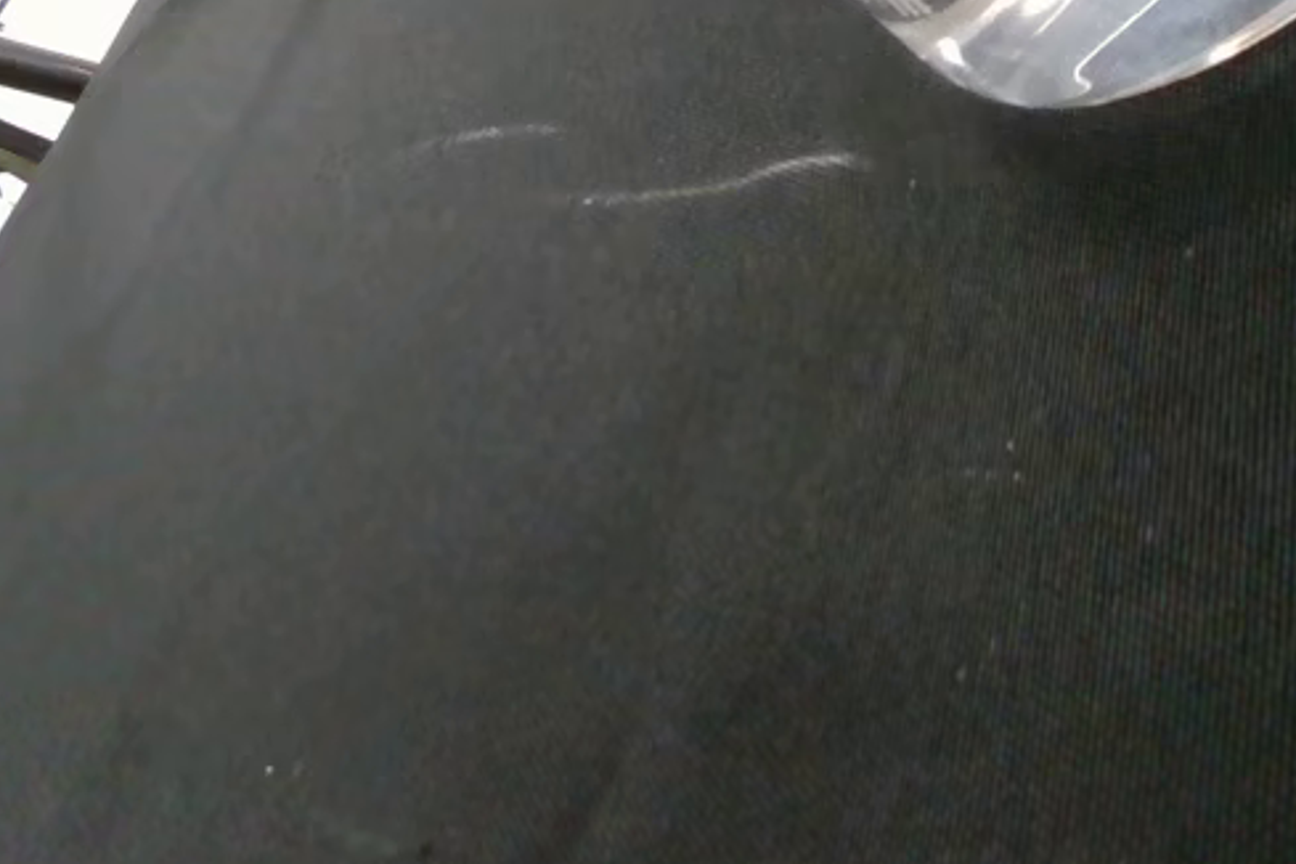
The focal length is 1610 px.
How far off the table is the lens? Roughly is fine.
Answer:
The camera is 0.09 m above the table.
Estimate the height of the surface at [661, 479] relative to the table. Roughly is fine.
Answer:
Measured up from the table, the surface at [661, 479] is at 0.00 m.
